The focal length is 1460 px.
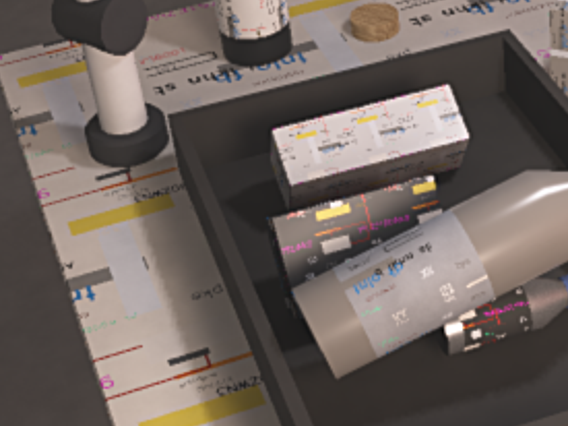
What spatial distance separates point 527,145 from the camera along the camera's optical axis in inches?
62.51

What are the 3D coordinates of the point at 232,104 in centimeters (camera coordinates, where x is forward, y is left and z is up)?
(159.6, 5.6, 11.8)

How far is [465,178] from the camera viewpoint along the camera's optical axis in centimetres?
155.3

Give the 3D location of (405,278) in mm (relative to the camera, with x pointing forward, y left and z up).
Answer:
(1240, -104, -55)

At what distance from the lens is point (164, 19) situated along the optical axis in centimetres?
193.2

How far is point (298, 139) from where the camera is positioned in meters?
1.502

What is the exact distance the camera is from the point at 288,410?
3.968 feet

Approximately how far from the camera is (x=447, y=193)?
1.536m

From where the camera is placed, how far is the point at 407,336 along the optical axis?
1.257 m

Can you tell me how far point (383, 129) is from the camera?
1.510 m

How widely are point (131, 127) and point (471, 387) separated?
55.0 centimetres

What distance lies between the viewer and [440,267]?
4.066 ft

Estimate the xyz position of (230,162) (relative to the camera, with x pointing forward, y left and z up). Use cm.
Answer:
(163.6, 5.9, 5.6)

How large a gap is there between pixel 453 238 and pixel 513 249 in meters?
0.052
